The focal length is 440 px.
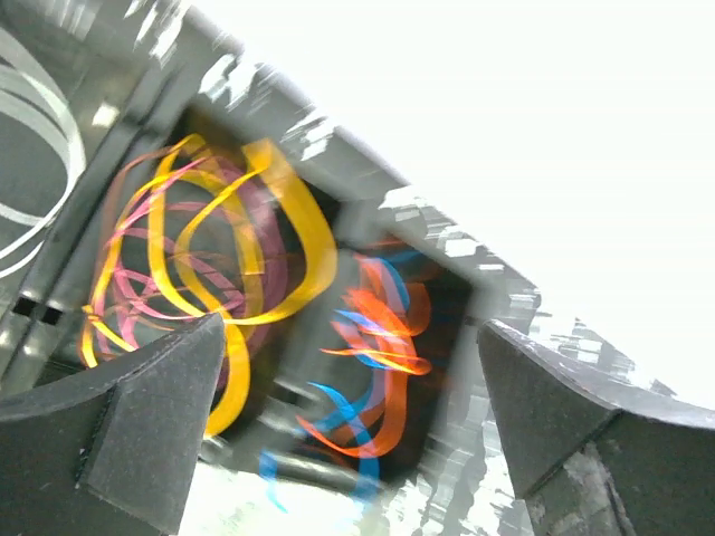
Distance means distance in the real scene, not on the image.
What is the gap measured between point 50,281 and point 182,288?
0.314 feet

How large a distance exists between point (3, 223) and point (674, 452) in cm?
28.1

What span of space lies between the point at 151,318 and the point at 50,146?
10.7 cm

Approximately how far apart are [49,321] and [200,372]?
88 millimetres

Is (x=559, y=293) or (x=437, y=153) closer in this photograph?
(x=437, y=153)

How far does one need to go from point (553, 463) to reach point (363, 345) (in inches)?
9.28

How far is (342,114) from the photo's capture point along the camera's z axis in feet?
1.063

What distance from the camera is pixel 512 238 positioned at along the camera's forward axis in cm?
40.5

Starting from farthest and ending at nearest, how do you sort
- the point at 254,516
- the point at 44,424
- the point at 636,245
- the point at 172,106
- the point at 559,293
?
the point at 559,293
the point at 636,245
the point at 254,516
the point at 172,106
the point at 44,424

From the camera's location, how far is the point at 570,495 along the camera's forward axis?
0.089 metres

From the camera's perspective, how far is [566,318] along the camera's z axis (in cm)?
48.3

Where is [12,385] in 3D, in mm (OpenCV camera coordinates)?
(-133, 44, 166)

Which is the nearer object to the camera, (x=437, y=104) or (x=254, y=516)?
(x=437, y=104)

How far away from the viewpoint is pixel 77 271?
6.99 inches

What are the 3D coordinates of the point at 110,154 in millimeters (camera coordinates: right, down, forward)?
(-107, -51, 186)

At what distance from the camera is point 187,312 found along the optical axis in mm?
265

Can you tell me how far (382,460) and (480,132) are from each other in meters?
0.236

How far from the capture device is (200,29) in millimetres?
275

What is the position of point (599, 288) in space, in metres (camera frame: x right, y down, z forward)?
(0.241, 0.017, 0.434)

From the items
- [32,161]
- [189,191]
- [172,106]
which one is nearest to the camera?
[172,106]

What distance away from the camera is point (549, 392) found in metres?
0.096

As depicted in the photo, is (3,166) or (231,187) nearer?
(3,166)

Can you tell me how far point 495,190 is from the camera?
1.115 feet
